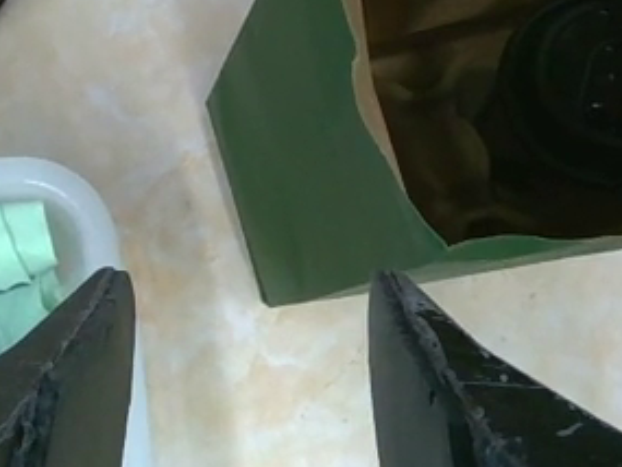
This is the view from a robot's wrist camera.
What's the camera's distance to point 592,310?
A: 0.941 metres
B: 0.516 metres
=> B: 0.516 metres
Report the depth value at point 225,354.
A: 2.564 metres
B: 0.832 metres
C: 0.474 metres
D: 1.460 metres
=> C: 0.474 metres
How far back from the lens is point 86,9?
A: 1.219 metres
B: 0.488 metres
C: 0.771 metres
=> B: 0.488 metres
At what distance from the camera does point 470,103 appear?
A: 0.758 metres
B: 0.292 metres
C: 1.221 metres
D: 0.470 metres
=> D: 0.470 metres
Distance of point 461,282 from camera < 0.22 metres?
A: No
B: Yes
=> A: No
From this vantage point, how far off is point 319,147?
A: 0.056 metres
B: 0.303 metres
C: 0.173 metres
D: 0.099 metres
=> B: 0.303 metres
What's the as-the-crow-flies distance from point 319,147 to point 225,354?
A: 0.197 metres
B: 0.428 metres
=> A: 0.197 metres
